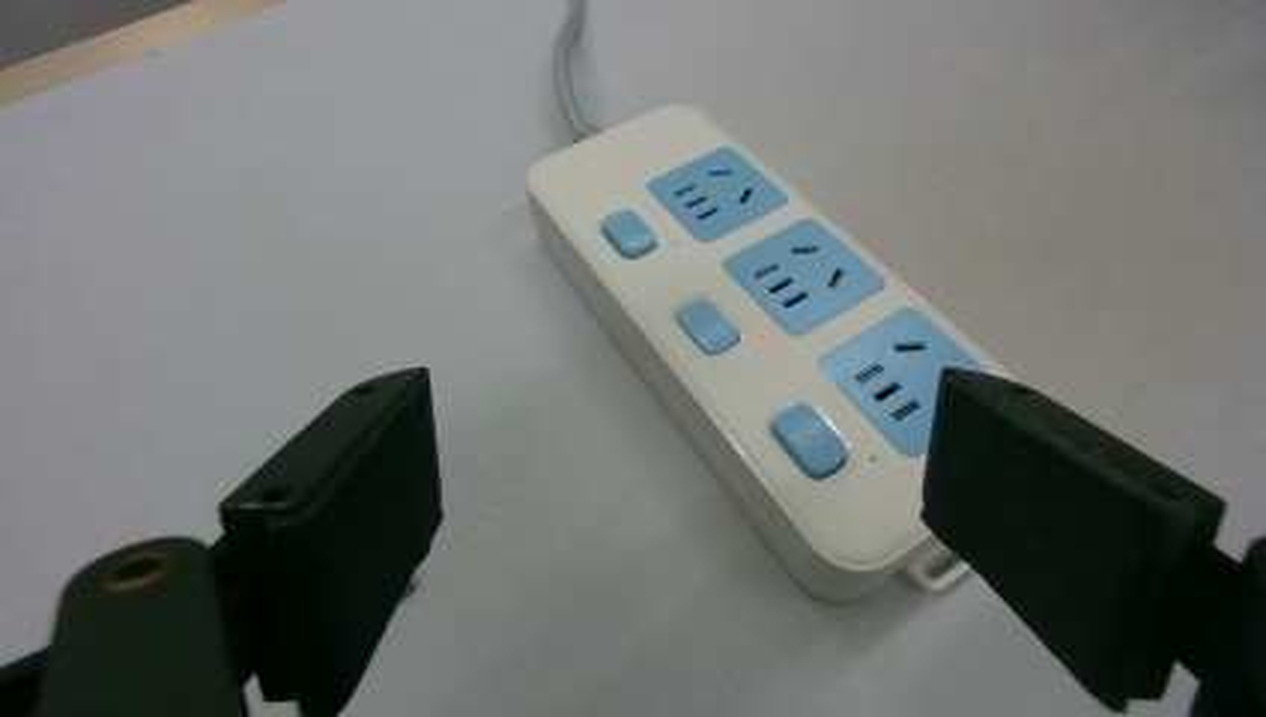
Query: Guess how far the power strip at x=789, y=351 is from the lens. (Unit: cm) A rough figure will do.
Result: 17
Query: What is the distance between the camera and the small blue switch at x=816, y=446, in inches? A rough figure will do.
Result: 6
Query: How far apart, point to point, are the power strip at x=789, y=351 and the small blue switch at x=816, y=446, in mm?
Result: 29
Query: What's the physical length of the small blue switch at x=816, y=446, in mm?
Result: 18
